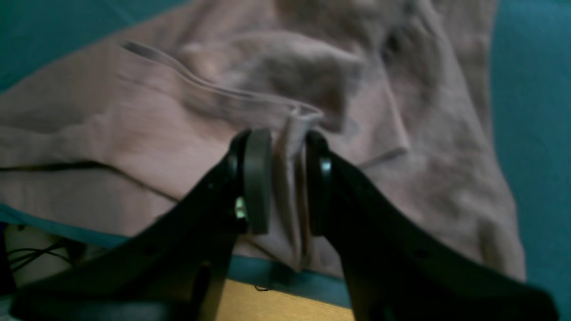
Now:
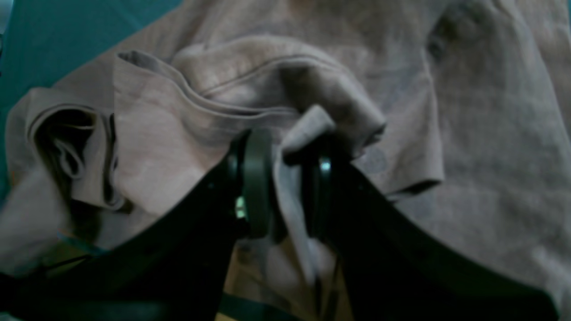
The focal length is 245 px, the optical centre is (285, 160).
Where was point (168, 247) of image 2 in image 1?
on the gripper
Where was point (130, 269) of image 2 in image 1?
on the gripper
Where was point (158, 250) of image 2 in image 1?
on the gripper
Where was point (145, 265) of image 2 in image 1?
on the gripper
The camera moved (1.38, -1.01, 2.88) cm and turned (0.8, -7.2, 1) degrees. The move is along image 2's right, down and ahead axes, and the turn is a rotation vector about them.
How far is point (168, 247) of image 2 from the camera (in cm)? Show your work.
Match in image 1: it moves with the camera, so can't triangulate
Depth ≈ 5.7 cm
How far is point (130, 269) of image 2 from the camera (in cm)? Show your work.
Match in image 1: it moves with the camera, so can't triangulate
Depth ≈ 5.0 cm
